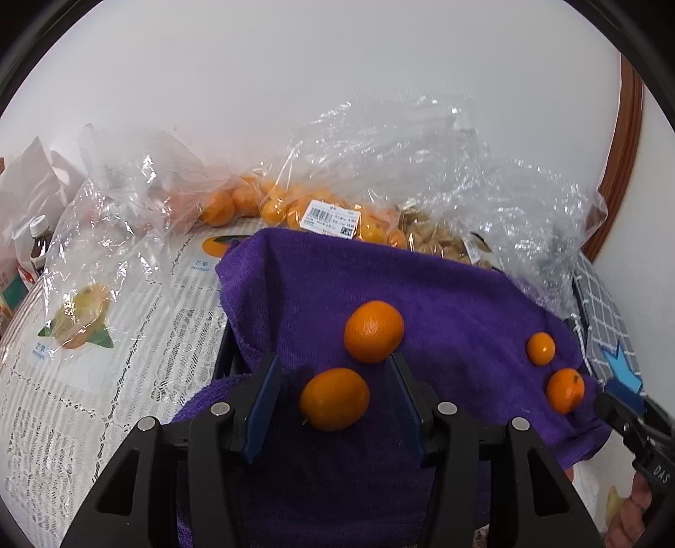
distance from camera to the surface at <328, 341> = 6.9 inches
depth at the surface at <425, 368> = 6.8 inches
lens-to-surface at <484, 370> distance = 7.1 inches
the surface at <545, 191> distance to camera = 8.0 inches
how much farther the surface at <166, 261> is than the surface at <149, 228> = 1.1 inches
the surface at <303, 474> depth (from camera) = 4.2 inches
